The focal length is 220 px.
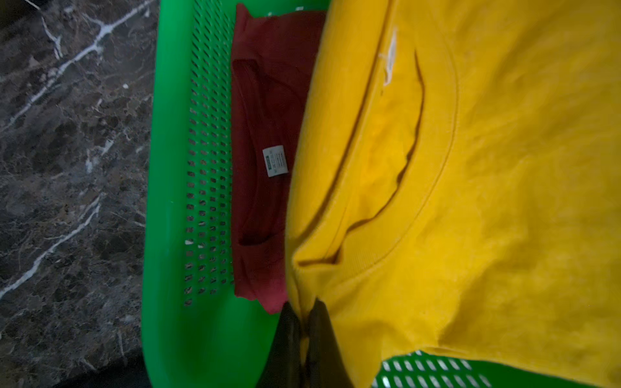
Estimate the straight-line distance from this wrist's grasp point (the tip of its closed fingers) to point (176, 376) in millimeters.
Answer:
92

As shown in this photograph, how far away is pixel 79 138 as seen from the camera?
263 mm

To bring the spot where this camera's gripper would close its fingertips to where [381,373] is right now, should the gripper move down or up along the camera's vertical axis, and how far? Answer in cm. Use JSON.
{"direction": "down", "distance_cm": 6.4}

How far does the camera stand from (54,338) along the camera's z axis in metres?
0.229

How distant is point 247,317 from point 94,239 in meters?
0.203

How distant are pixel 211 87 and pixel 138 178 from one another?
0.149 m

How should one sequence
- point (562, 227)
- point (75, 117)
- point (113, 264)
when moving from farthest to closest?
point (75, 117) → point (113, 264) → point (562, 227)

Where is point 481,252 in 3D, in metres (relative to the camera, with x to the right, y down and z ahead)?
(0.106, 0.036, 0.131)

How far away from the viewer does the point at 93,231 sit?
24.3 cm

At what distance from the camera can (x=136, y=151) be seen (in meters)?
0.254

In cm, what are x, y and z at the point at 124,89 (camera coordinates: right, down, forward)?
(-22.4, -11.5, 26.8)

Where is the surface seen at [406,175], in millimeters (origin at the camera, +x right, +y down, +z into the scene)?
(55, -7, 120)

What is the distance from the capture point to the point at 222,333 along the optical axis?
0.511 ft

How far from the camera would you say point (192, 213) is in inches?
5.93

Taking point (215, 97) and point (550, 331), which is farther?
point (215, 97)

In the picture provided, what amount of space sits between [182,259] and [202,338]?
5.2 centimetres

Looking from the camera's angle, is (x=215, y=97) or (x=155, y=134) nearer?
(x=155, y=134)

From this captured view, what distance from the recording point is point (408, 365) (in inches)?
5.82

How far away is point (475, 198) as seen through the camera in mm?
127

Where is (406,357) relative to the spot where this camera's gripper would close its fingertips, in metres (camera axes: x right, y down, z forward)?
(0.069, 0.058, 0.054)

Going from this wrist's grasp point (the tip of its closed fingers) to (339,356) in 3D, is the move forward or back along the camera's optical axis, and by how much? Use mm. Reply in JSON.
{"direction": "back", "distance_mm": 31}

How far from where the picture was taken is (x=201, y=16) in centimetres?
16.8

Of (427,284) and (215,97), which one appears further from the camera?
(215,97)

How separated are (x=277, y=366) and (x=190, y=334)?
0.355ft

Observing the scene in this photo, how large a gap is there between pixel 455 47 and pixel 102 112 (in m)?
0.361

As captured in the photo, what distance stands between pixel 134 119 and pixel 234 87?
0.492 feet

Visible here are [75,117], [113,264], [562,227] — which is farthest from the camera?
[75,117]
